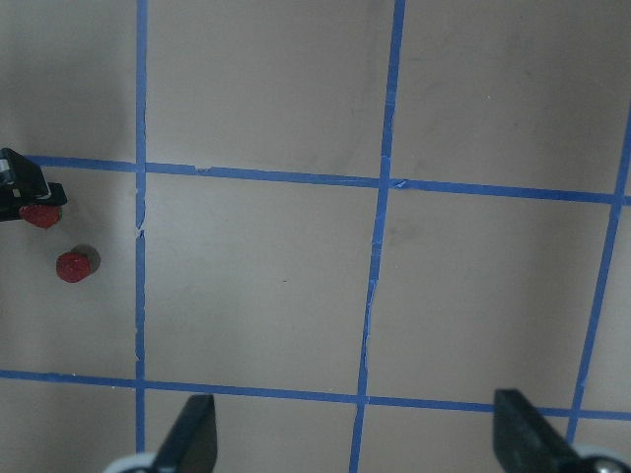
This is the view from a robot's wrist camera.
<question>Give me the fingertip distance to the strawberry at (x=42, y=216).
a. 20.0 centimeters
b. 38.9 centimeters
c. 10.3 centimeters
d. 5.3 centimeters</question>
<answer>b</answer>
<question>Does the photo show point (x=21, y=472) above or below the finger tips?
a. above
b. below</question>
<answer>b</answer>
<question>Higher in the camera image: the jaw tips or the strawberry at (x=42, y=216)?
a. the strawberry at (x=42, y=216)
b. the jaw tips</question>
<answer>a</answer>
